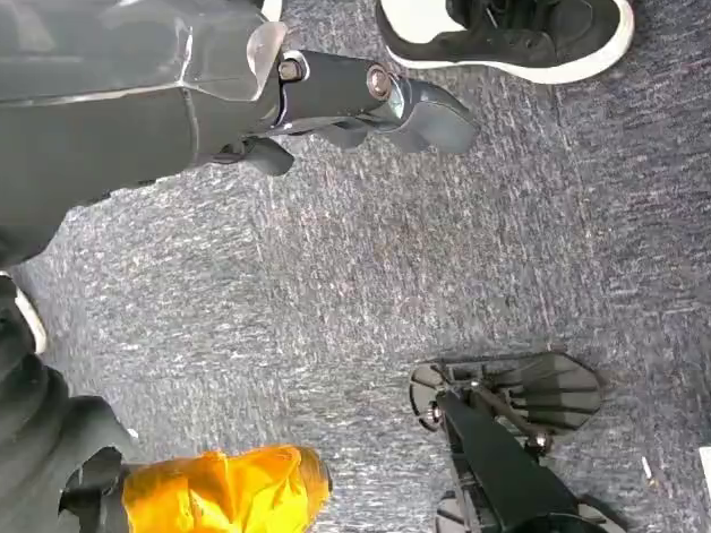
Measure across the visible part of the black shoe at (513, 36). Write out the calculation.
Actual size ~ 26.5 cm
Opposite edges: (383, 36), (632, 36)
Size in the image = 632 - 383 = 249 px
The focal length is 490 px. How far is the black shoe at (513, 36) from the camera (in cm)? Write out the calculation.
Depth = focal length * actual size / size in the image = 490 * 26.5 / 249 = 52.1 cm
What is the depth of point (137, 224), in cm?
91.2
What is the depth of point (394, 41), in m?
0.576
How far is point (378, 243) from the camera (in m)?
0.678
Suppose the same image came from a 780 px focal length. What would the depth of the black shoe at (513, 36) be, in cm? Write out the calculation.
Depth = focal length * actual size / size in the image = 780 * 26.5 / 249 = 83.0 cm
